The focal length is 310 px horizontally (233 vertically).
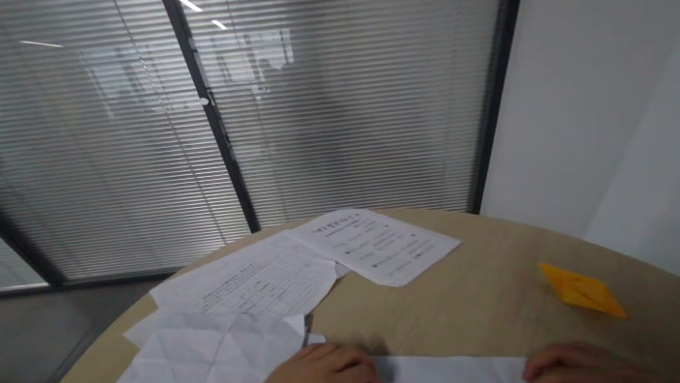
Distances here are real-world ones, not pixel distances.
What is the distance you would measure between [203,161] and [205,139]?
16.1 centimetres

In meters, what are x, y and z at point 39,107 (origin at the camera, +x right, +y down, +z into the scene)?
(-1.098, -0.410, 1.070)

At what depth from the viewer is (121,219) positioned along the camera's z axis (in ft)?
4.690

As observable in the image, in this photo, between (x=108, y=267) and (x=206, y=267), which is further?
(x=108, y=267)

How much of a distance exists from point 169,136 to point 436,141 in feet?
3.844

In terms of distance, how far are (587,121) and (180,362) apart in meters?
1.178

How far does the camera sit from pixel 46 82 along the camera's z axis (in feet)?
3.373

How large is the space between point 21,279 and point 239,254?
5.986 feet

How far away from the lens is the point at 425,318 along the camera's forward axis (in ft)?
1.380

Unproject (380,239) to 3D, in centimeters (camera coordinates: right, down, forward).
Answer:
(8.0, 12.9, 62.5)

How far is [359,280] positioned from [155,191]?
1.268 meters

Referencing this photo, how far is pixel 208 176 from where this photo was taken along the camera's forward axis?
1435 millimetres

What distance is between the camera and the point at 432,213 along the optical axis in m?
0.742

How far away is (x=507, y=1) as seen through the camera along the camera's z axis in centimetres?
111.5

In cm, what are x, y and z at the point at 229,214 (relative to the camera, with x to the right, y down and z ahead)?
(-55.9, 15.1, 151.4)

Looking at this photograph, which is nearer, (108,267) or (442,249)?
(442,249)

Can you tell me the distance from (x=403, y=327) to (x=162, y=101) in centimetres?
122.0

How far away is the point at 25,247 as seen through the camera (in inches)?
55.50

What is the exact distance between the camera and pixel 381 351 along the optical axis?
372 millimetres

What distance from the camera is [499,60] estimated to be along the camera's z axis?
4.023ft
